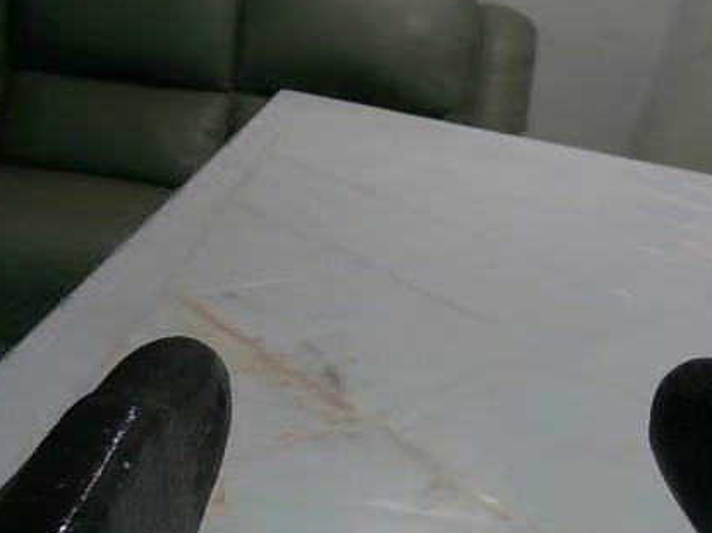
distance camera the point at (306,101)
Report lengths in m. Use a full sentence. From where the picture was taken, the point at (306,101) is about 0.828 m away.
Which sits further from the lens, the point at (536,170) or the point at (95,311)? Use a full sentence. From the camera's viewpoint, the farther of the point at (95,311) and the point at (536,170) is the point at (536,170).
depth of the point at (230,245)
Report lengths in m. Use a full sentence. Measured from the camera, the point at (230,245) is 0.397 m away.
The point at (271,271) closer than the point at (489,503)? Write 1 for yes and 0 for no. 0
